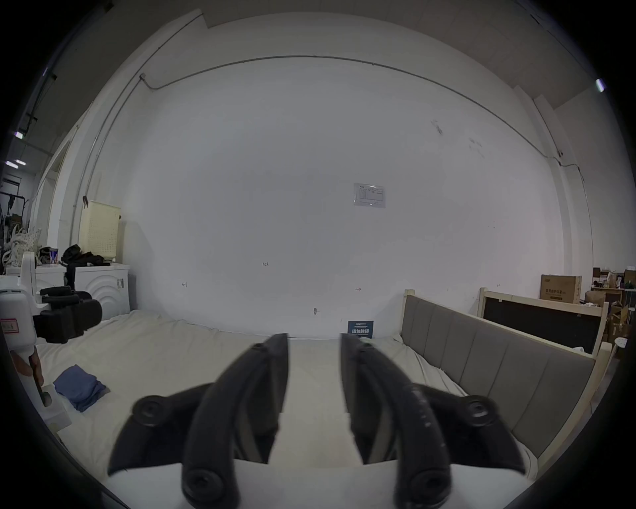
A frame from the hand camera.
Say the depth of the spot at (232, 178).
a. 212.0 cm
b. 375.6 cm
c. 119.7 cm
c. 119.7 cm
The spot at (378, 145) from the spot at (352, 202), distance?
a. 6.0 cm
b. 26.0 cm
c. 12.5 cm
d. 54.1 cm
d. 54.1 cm
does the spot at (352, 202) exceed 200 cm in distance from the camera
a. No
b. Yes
a. No
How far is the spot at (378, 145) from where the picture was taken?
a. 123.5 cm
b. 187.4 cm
a. 123.5 cm
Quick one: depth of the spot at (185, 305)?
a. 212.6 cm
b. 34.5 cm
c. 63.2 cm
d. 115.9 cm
d. 115.9 cm
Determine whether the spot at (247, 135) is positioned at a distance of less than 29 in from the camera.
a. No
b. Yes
a. No
